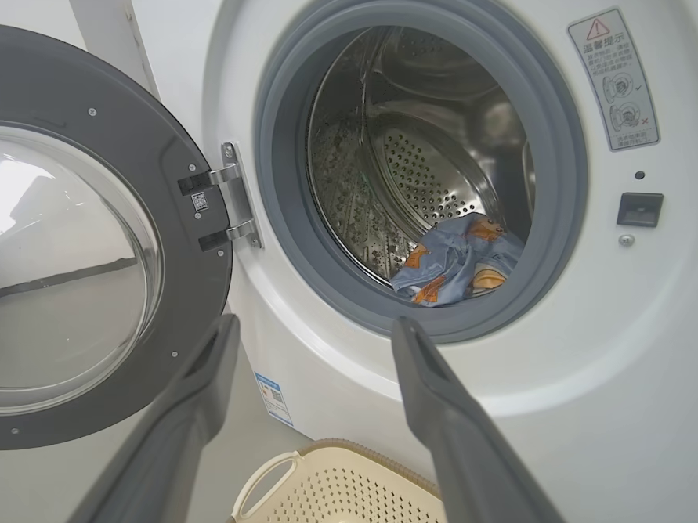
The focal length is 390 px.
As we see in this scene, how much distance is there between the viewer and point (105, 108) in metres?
0.38

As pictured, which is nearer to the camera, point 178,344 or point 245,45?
point 245,45

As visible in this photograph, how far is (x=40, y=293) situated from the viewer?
0.37 metres

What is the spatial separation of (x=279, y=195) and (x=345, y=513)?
46.9 centimetres

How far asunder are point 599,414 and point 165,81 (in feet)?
1.85

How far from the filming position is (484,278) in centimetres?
48.2

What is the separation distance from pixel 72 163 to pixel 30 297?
0.15m

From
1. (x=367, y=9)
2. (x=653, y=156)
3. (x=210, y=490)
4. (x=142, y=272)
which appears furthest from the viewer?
(x=210, y=490)

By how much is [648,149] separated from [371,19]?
21.1cm

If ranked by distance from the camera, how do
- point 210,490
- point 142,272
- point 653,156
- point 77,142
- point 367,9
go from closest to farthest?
1. point 653,156
2. point 367,9
3. point 77,142
4. point 142,272
5. point 210,490

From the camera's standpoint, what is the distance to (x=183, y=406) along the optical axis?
7.1 centimetres

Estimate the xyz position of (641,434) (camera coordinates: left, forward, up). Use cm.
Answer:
(-22.7, 30.8, -13.5)

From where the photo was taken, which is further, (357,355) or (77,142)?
(357,355)

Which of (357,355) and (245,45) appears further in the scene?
(357,355)

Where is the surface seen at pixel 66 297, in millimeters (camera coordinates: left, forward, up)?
(313, 388, -38)

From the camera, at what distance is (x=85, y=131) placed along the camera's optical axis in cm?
37.3

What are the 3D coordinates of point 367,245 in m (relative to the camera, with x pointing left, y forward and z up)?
(-0.030, 0.720, 0.029)

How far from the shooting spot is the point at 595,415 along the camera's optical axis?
0.33m

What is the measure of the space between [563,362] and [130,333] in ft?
1.52

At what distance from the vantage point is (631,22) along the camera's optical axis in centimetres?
23.5

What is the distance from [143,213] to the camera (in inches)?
16.52

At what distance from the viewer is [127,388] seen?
458 millimetres

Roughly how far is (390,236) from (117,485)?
2.382ft
